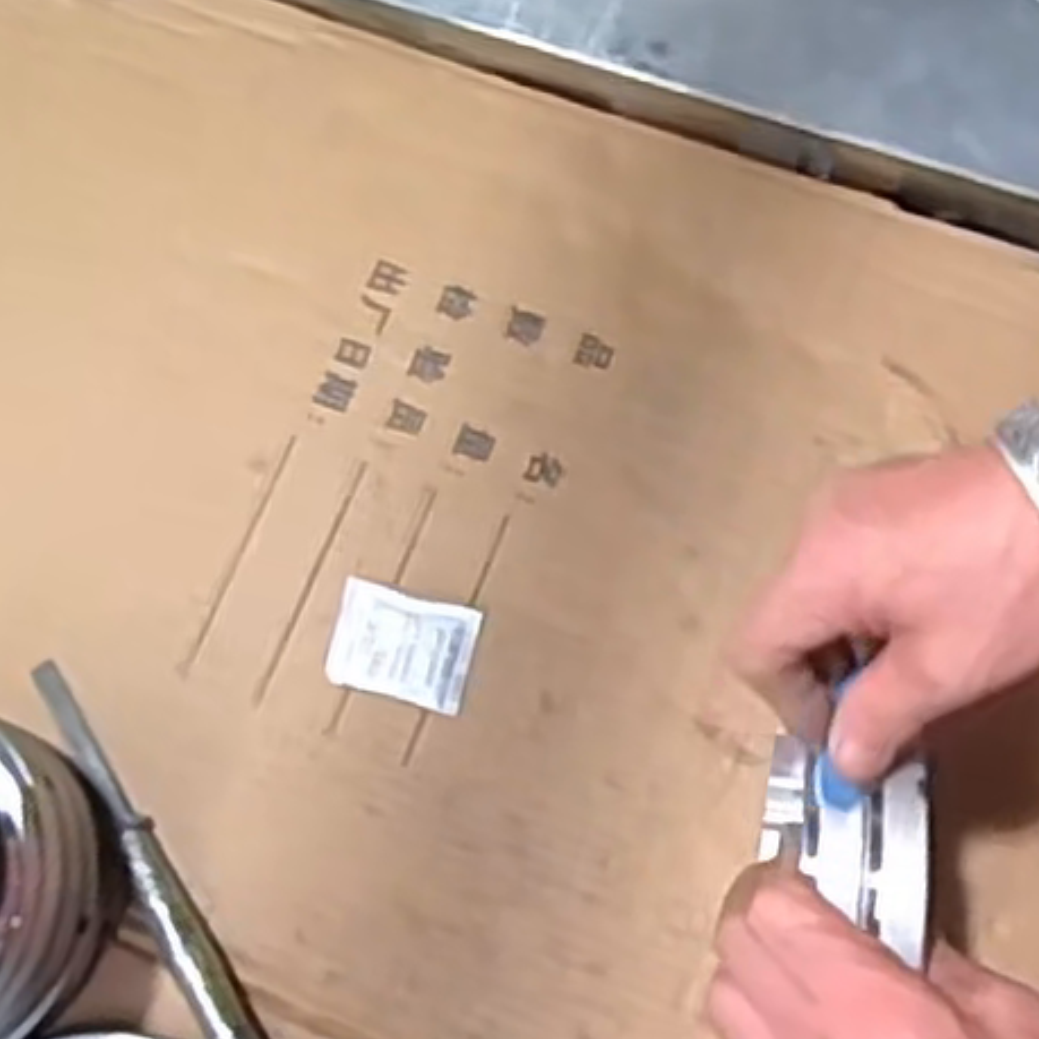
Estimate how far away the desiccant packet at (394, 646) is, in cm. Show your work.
Edges: (332, 629), (472, 666)
Actual span ≈ 6.0 cm
Span in the image = √((472 − 332)² + (666 − 629)²) = 145 px
Focal length ≈ 1490 px
Distance from the camera = focal length × actual span ÷ span in the image = 1490 × 6.0 ÷ 145 = 61.7 cm
